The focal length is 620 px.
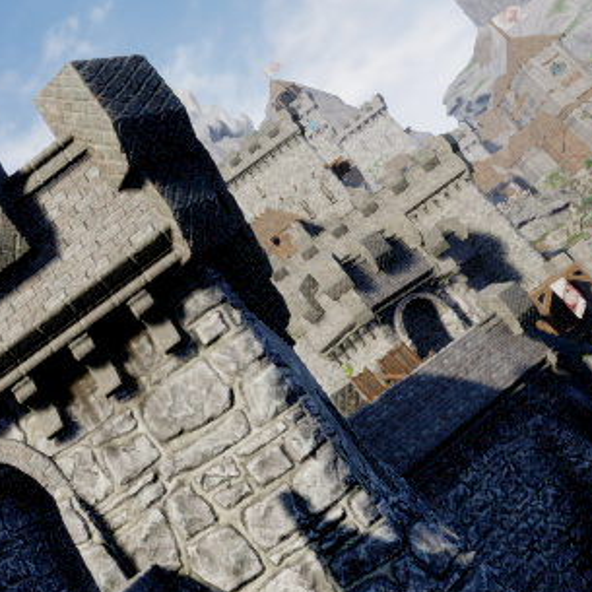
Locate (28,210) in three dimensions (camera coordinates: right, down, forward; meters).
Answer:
(-3.82, -1.22, 8.26)

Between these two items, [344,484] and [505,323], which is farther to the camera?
[505,323]

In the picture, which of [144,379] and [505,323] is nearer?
[144,379]

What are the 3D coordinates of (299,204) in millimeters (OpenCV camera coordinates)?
(1, -9724, 65614)

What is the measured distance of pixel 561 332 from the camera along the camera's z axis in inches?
1776

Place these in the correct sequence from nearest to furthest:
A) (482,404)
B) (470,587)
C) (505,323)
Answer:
(470,587)
(482,404)
(505,323)

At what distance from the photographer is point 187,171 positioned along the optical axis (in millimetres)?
8527

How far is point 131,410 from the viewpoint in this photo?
27.1 feet

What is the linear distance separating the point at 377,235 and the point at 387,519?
2564 centimetres

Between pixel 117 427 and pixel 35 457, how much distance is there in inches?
47.9

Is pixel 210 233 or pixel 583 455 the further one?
pixel 583 455

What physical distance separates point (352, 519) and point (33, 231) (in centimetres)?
560

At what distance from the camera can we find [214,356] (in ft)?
27.2

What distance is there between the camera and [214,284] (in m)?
8.54

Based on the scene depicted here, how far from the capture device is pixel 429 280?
1323 inches

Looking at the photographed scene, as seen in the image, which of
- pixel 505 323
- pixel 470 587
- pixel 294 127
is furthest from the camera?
pixel 294 127

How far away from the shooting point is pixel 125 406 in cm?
826

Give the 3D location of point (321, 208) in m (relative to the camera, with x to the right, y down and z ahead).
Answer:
(2.18, -9.27, 65.60)

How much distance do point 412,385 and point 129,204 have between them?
1893cm

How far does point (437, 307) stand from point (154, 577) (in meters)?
27.5

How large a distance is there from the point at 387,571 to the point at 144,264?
4.76m

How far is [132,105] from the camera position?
8140 mm

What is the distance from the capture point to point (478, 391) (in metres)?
26.3
